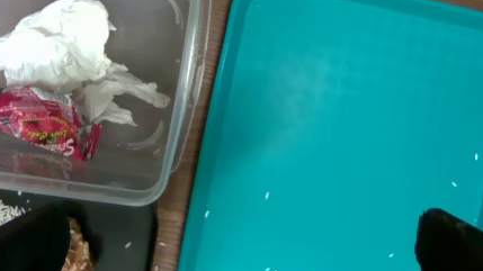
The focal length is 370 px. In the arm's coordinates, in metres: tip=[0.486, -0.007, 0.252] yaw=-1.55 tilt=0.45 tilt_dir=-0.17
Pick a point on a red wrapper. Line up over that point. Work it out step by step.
Red wrapper: pixel (32, 114)
Where the gripper would land: (217, 125)
Offset right in the image ~ -0.148 m
Offset up in the image ~ 0.013 m
Image right, in the arm's axes = (cos(yaw), sin(yaw)) = (cos(-1.55), sin(-1.55)) = (0.021, -1.000)
Image up, in the arm's axes = (-sin(yaw), cos(yaw)) = (1.000, 0.021)
Move = offset right * image right + offset up * image up = -0.148 * (0.021, -1.000) + 0.013 * (1.000, 0.021) = (0.010, 0.148) m
New position = tip + move = (0.486, -0.007) + (0.010, 0.148) = (0.496, 0.141) m
Length of the move = sqrt(0.010**2 + 0.148**2) = 0.148 m
Lined up before moving (within 0.02 m)? 0.148 >= 0.02, so no
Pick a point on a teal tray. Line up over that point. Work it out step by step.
Teal tray: pixel (374, 87)
Where the gripper would land: (217, 125)
Offset right in the image ~ 0.152 m
Offset up in the image ~ 0.038 m
Image right, in the arm's axes = (cos(yaw), sin(yaw)) = (cos(-1.55), sin(-1.55)) = (0.021, -1.000)
Image up, in the arm's axes = (-sin(yaw), cos(yaw)) = (1.000, 0.021)
Move = offset right * image right + offset up * image up = 0.152 * (0.021, -1.000) + 0.038 * (1.000, 0.021) = (0.041, -0.151) m
New position = tip + move = (0.486, -0.007) + (0.041, -0.151) = (0.527, -0.158) m
Length of the move = sqrt(0.041**2 + (-0.151)**2) = 0.156 m
Lined up before moving (within 0.02 m)? 0.156 >= 0.02, so no
